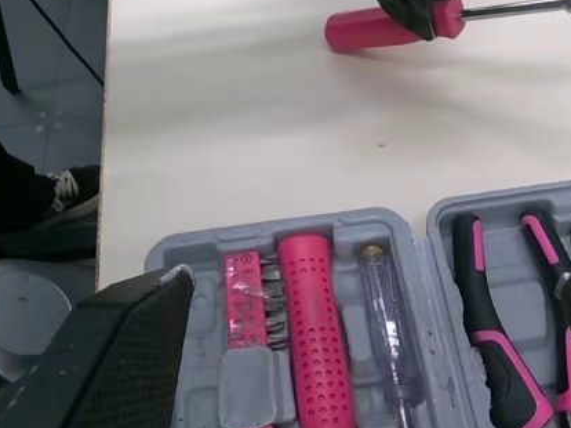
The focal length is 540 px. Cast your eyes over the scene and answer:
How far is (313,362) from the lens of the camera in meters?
0.208

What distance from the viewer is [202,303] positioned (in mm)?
245

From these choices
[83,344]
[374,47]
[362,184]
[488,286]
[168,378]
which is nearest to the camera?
[83,344]

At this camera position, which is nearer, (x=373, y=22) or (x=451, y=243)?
(x=451, y=243)

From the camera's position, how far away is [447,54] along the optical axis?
1.041ft

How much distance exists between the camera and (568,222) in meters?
0.233

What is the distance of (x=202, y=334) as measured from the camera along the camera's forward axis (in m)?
0.236

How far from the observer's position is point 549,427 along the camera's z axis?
7.27 inches

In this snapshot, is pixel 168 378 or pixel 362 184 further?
pixel 362 184

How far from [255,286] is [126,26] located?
22.2cm

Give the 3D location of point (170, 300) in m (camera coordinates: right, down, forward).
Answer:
(-0.019, 0.014, 0.090)

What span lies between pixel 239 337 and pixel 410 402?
72mm

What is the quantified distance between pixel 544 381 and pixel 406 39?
0.188 meters

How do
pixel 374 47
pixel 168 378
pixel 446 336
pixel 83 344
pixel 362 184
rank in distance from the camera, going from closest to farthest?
1. pixel 83 344
2. pixel 168 378
3. pixel 446 336
4. pixel 362 184
5. pixel 374 47

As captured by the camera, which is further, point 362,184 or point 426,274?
point 362,184

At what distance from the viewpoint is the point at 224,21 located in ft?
1.173

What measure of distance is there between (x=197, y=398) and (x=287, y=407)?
4.1 cm

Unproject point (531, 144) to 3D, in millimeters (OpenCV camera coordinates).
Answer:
(130, -37, 275)

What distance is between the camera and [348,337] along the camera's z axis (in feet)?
0.719

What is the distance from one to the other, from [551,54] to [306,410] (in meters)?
0.249

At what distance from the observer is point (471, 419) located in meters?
0.189

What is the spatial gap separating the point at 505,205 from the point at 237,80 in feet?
0.566

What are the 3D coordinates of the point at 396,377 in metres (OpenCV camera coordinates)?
(0.043, 0.064, 0.205)
